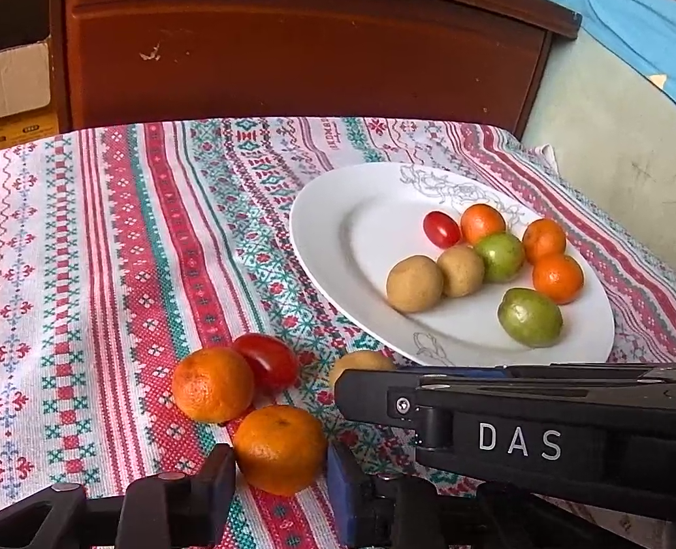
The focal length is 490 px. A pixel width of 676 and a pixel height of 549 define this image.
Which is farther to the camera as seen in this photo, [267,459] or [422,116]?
[422,116]

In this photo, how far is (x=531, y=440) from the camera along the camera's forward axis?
0.086 metres

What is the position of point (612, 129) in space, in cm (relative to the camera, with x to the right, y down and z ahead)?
(26.8, -14.8, 40.7)

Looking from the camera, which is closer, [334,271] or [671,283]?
[334,271]

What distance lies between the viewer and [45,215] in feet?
0.857

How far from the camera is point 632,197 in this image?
397 millimetres

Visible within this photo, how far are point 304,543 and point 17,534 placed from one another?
0.345 feet

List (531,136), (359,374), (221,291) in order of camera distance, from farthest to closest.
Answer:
(531,136)
(221,291)
(359,374)

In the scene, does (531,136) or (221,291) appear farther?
(531,136)

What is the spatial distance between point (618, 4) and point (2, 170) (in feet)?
1.787

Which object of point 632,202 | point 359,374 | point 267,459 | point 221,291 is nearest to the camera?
point 267,459

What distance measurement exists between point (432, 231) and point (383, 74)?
0.184 meters

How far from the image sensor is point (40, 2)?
547 mm

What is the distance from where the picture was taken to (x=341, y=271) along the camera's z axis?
250mm

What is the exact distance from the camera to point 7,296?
0.207 meters

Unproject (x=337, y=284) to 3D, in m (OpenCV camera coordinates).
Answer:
(0.000, 0.005, 0.236)

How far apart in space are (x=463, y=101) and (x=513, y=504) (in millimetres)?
435

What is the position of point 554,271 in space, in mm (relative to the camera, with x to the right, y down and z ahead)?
(129, -5, 271)

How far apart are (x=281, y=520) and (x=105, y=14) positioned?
33.9cm

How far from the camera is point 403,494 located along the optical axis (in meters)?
0.092

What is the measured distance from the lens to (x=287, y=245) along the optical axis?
27.3cm

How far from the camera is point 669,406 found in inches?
2.75

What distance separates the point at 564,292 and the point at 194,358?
8.39 inches
